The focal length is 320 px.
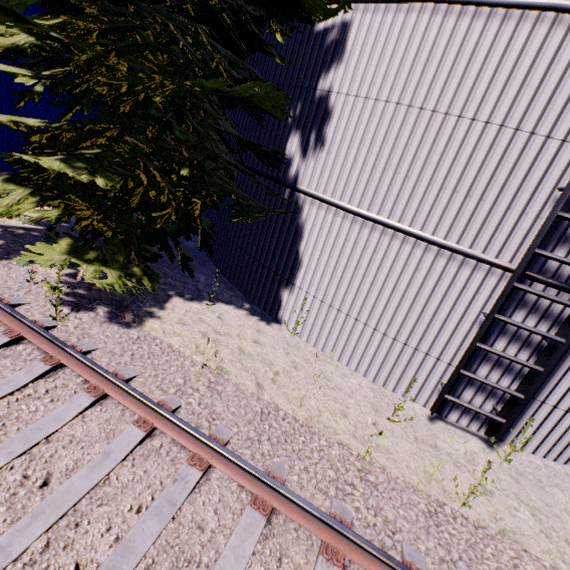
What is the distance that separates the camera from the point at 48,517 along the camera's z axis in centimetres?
271

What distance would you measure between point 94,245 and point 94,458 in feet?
12.1

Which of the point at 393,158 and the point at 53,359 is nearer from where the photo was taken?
the point at 53,359

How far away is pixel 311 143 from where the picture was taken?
590cm

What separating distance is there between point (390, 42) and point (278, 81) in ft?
7.84

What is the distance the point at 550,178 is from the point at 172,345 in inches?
237

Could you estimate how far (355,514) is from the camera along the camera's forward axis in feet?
11.7

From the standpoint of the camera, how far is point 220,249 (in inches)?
334

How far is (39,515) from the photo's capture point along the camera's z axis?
8.88 ft

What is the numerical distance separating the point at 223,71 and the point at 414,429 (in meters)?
7.07

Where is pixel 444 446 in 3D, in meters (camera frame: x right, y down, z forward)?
(2.47, 2.49, 5.18)

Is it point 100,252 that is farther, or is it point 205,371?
point 100,252

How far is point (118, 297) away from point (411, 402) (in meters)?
5.77

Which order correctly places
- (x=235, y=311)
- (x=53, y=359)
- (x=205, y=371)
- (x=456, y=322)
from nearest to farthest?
(x=53, y=359) → (x=205, y=371) → (x=456, y=322) → (x=235, y=311)

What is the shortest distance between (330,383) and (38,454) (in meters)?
4.09

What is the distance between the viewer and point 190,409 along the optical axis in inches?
162

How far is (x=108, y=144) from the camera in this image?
6.13 metres

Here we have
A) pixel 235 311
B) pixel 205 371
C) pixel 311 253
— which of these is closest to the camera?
pixel 205 371

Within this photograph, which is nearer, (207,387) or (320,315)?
(207,387)

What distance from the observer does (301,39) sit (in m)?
5.85

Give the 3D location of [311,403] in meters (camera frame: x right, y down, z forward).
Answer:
(0.41, 1.85, 5.11)

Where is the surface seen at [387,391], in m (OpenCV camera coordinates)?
(1.87, 1.93, 5.99)

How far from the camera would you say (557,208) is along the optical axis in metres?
4.06
